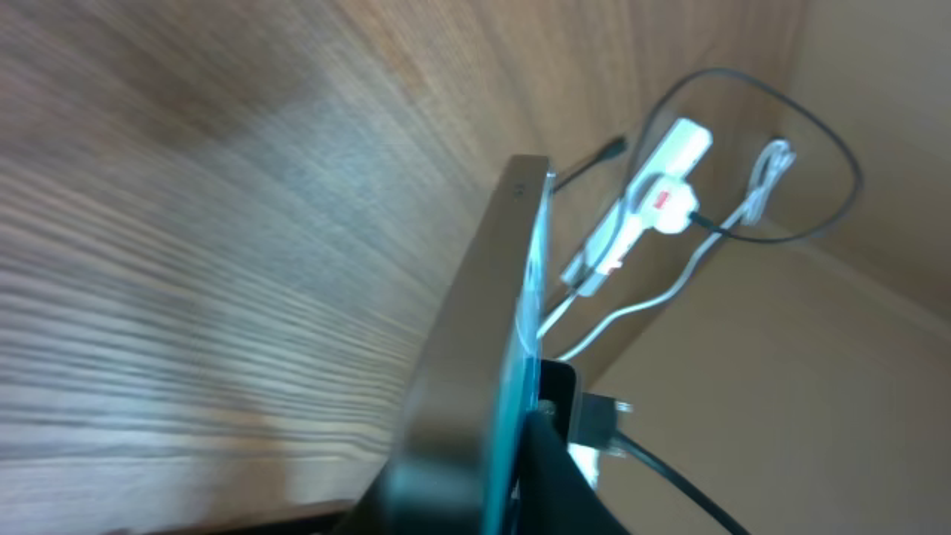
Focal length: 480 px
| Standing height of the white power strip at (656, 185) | 46 mm |
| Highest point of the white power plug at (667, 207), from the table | 61 mm |
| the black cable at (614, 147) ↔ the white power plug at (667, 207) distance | 84 mm |
